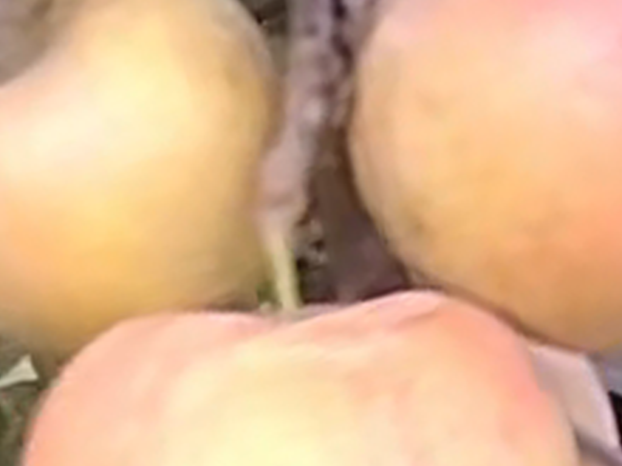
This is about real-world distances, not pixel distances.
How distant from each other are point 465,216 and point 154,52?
0.048 metres

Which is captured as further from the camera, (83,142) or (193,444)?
(83,142)

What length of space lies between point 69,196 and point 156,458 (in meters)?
0.045

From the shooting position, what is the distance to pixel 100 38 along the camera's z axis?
9.77 inches

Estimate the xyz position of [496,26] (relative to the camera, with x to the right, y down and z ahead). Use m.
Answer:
(0.023, -0.026, 0.226)

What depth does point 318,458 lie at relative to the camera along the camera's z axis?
0.690ft

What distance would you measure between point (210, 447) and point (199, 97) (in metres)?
0.055

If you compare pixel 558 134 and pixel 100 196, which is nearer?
pixel 558 134

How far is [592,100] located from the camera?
219mm

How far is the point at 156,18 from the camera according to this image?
0.820 feet

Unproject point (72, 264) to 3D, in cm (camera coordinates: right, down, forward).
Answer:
(-3.1, 0.4, 24.5)

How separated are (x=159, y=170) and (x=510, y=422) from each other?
58 mm

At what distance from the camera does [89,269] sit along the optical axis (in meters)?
0.245

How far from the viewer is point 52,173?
243 millimetres

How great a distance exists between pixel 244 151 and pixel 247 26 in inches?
0.84

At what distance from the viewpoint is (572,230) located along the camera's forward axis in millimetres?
224

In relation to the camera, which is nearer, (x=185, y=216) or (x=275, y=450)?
(x=275, y=450)

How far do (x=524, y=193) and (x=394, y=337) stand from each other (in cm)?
2.4

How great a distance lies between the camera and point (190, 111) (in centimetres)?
24.6

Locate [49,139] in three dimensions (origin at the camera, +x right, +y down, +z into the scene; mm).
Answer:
(-33, -12, 243)

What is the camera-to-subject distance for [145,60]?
247mm
